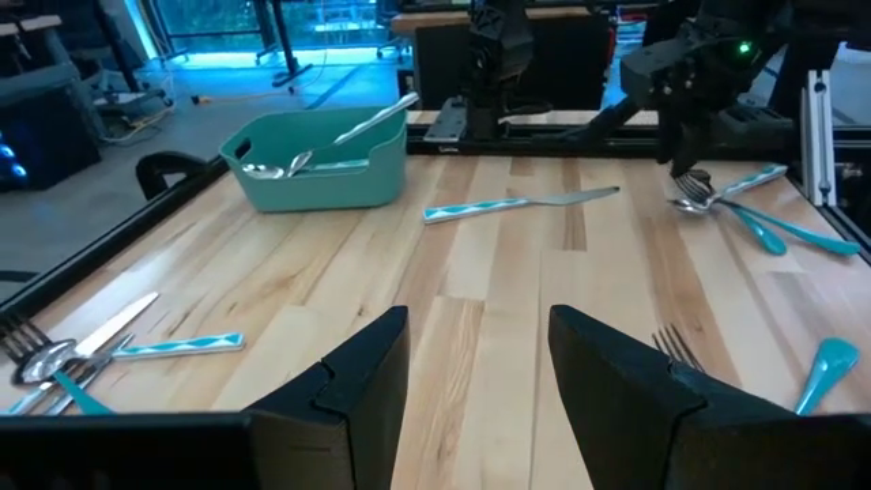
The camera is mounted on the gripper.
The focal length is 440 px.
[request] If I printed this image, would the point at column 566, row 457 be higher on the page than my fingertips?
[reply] No.
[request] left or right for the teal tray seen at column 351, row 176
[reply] Left.
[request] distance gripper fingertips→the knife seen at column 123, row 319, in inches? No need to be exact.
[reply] 16 in.
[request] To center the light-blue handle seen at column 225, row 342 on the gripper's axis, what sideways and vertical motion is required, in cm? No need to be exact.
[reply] Left: 18 cm, down: 13 cm.
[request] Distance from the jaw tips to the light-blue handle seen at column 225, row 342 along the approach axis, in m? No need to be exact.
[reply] 0.20 m.
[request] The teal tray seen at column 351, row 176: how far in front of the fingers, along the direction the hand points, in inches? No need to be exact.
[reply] 15 in.
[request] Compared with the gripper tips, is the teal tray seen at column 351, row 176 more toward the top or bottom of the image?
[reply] Top.
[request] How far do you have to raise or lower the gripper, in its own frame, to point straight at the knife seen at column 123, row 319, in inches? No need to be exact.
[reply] Down: 5 in.
